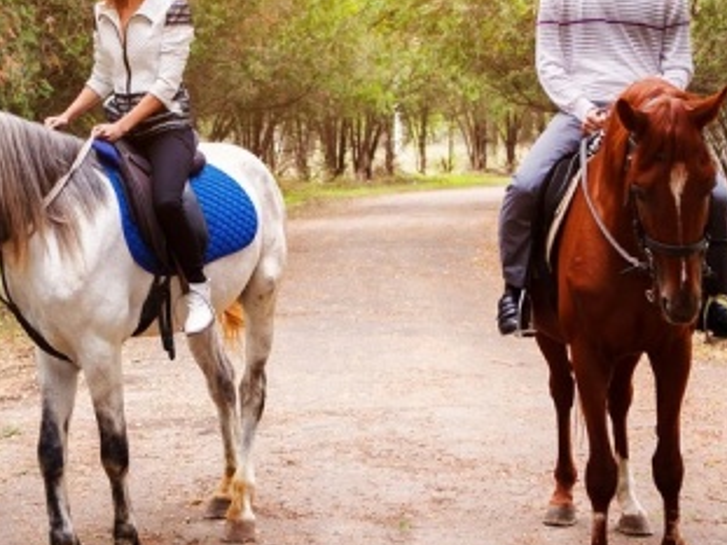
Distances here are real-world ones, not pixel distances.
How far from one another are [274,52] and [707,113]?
104 feet

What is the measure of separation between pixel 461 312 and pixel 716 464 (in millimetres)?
8325

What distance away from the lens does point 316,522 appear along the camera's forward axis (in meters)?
7.79

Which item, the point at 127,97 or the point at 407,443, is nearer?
the point at 127,97

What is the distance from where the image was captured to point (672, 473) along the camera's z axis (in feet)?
21.3

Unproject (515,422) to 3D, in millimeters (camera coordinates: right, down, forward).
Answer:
(1089, 1075, 10700)

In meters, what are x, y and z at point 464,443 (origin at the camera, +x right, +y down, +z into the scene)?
(0.67, 1.14, 9.91)

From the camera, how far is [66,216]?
669 centimetres

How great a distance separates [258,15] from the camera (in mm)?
30570

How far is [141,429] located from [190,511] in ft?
8.59

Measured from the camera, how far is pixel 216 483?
29.3 ft

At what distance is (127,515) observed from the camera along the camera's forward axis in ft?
22.1

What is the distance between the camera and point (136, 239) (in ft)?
22.9

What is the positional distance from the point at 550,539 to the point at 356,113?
5085 cm

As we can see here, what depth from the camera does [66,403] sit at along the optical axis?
273 inches

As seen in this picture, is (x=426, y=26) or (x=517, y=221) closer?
(x=517, y=221)

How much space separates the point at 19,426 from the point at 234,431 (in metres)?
3.41

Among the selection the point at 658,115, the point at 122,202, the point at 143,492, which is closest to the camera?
the point at 658,115

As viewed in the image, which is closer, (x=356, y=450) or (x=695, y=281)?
(x=695, y=281)

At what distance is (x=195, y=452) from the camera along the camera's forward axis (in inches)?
388

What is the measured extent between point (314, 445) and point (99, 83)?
3.52 meters

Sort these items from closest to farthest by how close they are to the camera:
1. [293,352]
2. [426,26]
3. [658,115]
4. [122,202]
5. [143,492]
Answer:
1. [658,115]
2. [122,202]
3. [143,492]
4. [293,352]
5. [426,26]

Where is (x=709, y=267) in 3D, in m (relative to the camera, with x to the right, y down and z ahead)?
(1.55, -0.03, 6.71)
